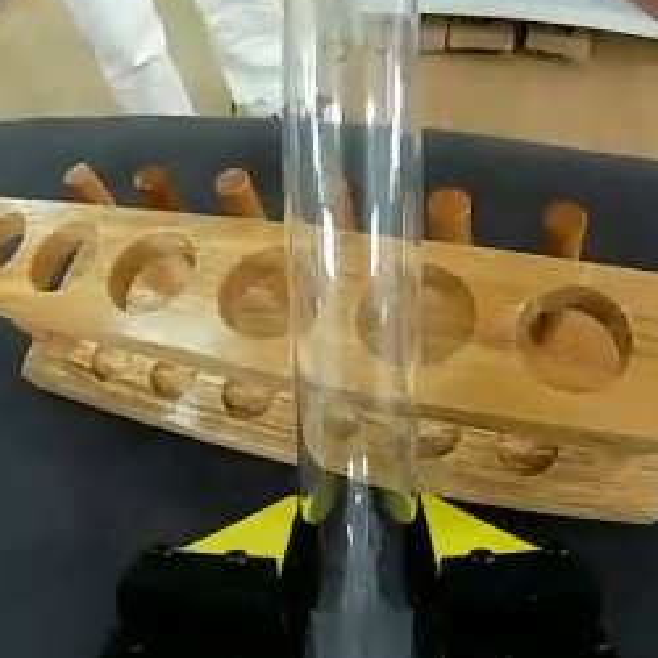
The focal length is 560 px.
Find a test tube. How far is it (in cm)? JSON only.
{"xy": [348, 119], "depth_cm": 8.3}
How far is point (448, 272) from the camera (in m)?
0.11
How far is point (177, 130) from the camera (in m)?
0.27
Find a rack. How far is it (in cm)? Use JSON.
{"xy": [625, 17], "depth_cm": 118.2}
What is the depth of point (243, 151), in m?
0.25
